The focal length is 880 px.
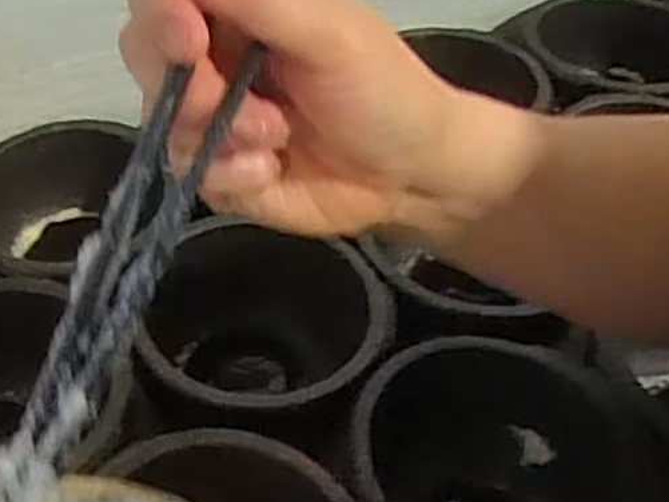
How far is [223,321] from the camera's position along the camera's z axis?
1.861ft

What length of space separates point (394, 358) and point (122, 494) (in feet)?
0.748

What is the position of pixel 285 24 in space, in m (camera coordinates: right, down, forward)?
(-0.014, -0.066, 0.251)

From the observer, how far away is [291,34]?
0.828 ft

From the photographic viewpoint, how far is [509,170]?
0.323 metres

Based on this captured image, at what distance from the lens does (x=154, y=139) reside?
0.757ft

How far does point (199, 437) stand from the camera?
44.2 centimetres

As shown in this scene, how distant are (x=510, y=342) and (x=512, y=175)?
7.80 inches

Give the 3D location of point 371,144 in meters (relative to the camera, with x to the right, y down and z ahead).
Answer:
(0.011, -0.033, 0.274)

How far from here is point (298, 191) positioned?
0.955ft

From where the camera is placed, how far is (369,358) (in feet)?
1.593

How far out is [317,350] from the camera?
568 millimetres

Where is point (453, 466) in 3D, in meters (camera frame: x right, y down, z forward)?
(0.063, 0.119, 0.530)

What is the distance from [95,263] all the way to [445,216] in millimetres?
148

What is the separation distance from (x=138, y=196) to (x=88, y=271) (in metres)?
0.024

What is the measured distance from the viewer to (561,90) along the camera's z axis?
0.676m
